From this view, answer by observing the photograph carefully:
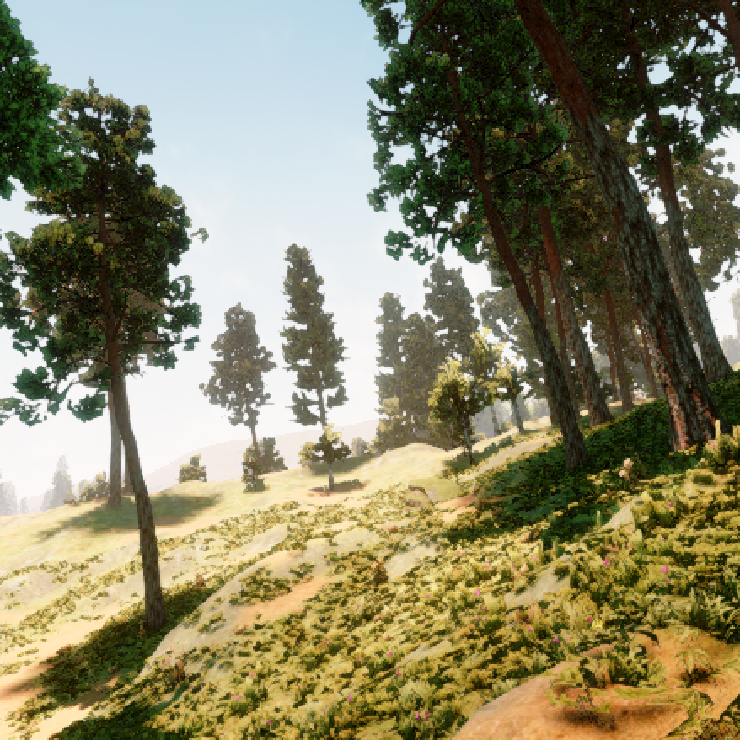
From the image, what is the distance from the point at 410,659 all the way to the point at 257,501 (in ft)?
120

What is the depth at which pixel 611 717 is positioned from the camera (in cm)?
238

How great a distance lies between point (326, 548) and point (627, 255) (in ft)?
45.5

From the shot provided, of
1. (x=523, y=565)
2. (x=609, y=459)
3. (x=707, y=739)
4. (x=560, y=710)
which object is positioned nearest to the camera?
(x=707, y=739)

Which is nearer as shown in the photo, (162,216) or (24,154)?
(24,154)

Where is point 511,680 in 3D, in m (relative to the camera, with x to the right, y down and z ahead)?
(1.22, 2.61, 4.63)

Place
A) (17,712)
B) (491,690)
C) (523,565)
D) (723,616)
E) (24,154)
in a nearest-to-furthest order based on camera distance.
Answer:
1. (723,616)
2. (491,690)
3. (523,565)
4. (24,154)
5. (17,712)

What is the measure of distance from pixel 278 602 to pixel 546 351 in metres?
11.7

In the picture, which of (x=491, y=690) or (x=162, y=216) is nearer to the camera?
(x=491, y=690)

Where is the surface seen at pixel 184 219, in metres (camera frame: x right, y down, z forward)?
(-8.79, -7.30, 26.49)

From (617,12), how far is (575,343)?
1702 centimetres

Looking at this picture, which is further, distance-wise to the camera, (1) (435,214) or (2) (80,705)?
(1) (435,214)

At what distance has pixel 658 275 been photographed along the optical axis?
14612 millimetres

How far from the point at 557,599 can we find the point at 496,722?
15.7ft

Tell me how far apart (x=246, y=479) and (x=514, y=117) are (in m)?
37.1

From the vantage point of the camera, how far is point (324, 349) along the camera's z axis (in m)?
58.2

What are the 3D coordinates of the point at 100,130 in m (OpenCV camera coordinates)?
(-12.23, -11.05, 25.35)

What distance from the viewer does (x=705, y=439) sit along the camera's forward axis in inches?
531

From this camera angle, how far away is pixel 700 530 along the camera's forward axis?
6.29 meters

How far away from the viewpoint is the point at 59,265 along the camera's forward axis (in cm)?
2350

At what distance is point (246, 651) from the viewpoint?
540 inches

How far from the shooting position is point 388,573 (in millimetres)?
15697

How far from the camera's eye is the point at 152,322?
84.0ft
